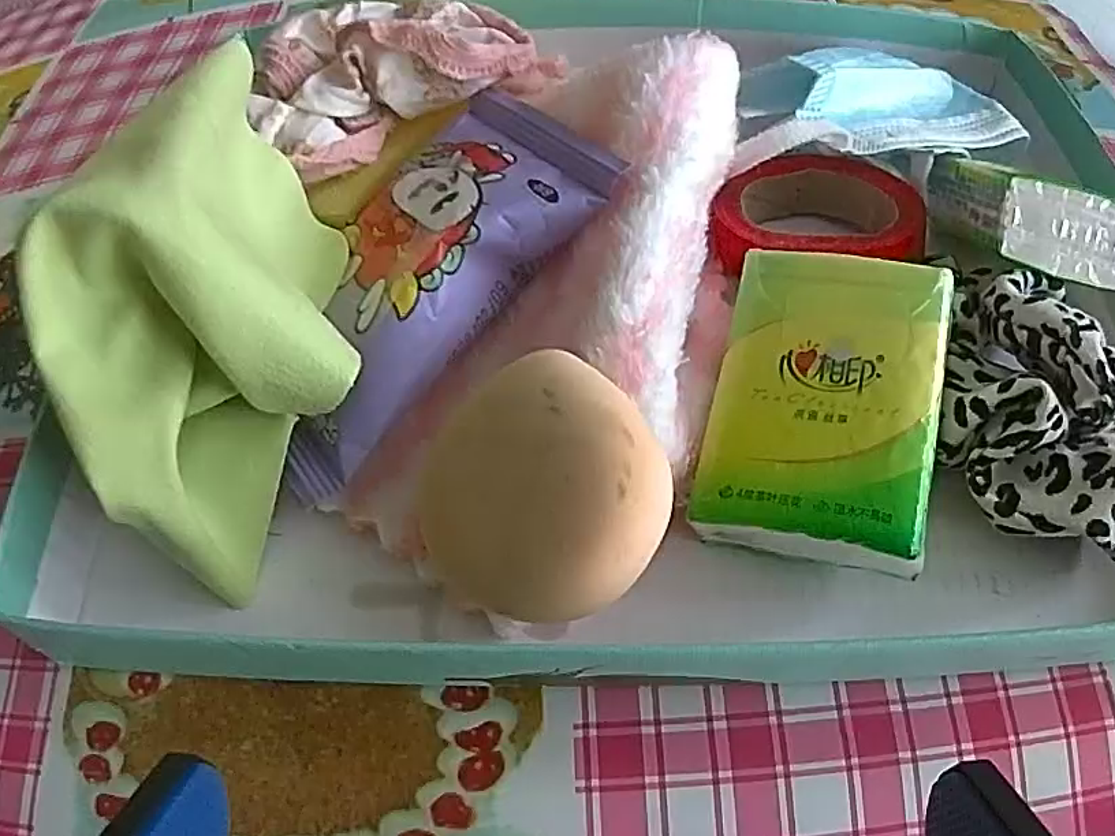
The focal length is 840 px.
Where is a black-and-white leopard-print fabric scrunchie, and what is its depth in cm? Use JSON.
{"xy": [1048, 414], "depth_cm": 16.4}
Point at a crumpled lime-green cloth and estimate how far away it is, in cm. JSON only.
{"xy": [160, 318], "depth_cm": 15.8}
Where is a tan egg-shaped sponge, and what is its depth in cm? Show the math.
Location: (549, 489)
Endpoints: (451, 599), (625, 397)
Size in pixels = √((625 - 451)² + (599 - 397)²) = 267 px
True size ≈ 5.5 cm
Distance = focal length · true size / size in pixels = 840 · 5.5 / 267 = 17.3 cm
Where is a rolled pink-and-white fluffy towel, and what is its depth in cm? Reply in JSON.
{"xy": [666, 168], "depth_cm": 17.8}
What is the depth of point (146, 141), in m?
0.153
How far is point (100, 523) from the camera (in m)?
0.190
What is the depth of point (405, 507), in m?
0.189
